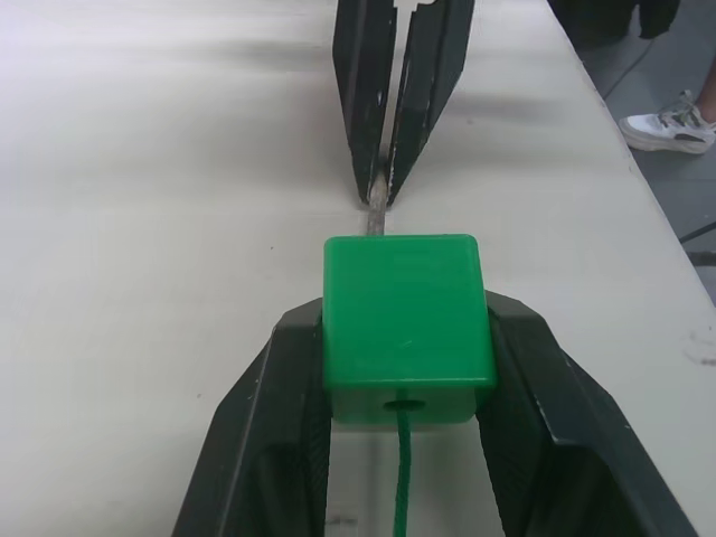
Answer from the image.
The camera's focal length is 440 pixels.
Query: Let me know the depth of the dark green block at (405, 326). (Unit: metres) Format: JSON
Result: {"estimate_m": 0.073}
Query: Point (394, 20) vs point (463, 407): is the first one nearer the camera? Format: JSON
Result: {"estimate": false}
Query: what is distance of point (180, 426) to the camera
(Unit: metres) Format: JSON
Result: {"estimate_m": 0.090}
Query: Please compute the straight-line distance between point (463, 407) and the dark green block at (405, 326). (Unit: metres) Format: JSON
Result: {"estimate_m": 0.018}
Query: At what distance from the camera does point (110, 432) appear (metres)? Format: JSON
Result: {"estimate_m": 0.089}
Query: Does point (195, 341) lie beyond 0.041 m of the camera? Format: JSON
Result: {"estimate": true}
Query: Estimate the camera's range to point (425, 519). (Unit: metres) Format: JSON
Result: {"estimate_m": 0.080}
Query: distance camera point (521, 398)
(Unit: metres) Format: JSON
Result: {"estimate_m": 0.061}
